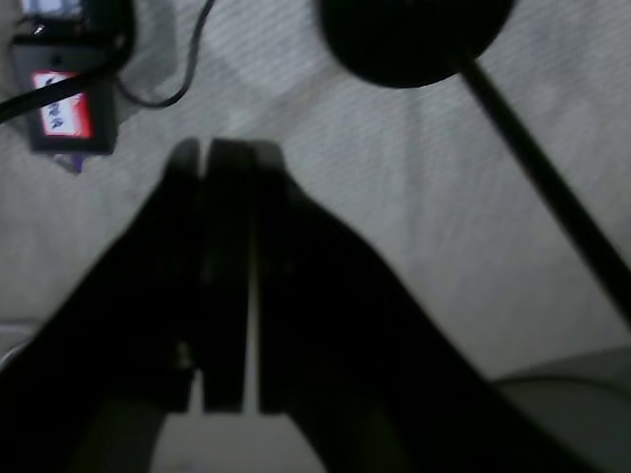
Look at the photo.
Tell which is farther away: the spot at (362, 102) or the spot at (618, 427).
spot at (618, 427)
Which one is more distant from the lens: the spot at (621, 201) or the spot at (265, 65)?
spot at (621, 201)
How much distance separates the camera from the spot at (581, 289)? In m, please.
1.084
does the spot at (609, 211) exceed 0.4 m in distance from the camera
Yes
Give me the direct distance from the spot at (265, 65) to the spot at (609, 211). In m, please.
0.552
